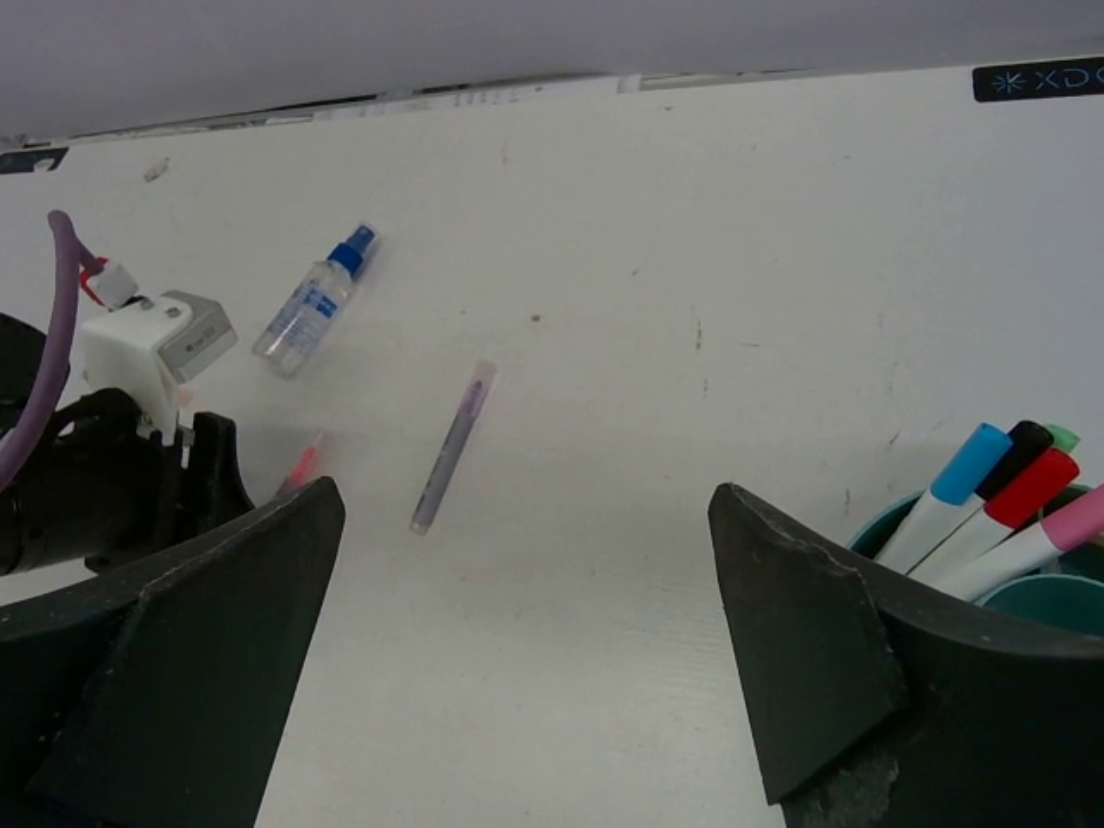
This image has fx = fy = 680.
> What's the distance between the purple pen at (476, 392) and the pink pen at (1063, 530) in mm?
319 millimeters.
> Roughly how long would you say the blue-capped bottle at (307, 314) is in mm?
130 millimeters.
